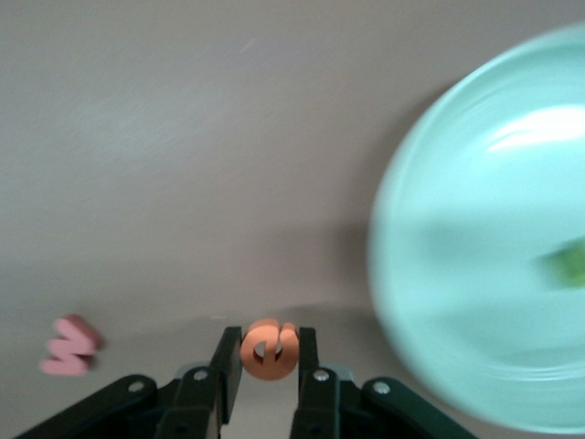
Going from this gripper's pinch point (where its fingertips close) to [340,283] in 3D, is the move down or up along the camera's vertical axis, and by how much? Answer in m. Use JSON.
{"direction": "up", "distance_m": 0.025}

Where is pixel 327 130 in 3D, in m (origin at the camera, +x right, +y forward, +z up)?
(0.018, 0.193, 0.049)

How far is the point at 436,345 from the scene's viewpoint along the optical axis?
0.193 metres

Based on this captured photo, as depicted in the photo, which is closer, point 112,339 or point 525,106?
point 525,106

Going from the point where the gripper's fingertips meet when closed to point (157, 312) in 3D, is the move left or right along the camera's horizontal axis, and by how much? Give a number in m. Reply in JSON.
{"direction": "left", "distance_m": 0.070}

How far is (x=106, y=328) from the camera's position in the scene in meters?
0.209

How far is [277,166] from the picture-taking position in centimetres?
19.6

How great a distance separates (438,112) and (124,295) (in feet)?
0.645

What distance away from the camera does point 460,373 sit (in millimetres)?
193

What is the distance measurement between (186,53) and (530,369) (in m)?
0.259

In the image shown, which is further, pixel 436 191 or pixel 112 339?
pixel 112 339

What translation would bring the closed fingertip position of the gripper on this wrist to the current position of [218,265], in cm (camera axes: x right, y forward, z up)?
(-3.3, 3.9, 3.4)

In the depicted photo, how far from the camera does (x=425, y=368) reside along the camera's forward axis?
18.5 cm

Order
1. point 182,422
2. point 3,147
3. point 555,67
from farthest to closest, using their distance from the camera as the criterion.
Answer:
point 3,147
point 555,67
point 182,422

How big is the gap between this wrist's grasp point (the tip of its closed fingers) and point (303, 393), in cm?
5.6

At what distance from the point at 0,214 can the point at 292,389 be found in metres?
0.199

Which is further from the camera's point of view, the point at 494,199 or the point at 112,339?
the point at 112,339

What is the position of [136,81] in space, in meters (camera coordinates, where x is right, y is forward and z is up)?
(-0.087, 0.193, 0.076)

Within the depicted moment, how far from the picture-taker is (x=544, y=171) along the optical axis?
0.612 ft

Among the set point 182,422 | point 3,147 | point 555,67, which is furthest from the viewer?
point 3,147

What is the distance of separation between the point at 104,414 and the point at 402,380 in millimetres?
163

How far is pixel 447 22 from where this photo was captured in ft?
0.608

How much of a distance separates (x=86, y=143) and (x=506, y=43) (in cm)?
23.5

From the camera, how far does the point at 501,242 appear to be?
0.192m

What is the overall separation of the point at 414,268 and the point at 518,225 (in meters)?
0.061

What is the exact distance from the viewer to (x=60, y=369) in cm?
20.9

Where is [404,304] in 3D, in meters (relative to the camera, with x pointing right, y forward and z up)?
(0.058, 0.188, -0.044)
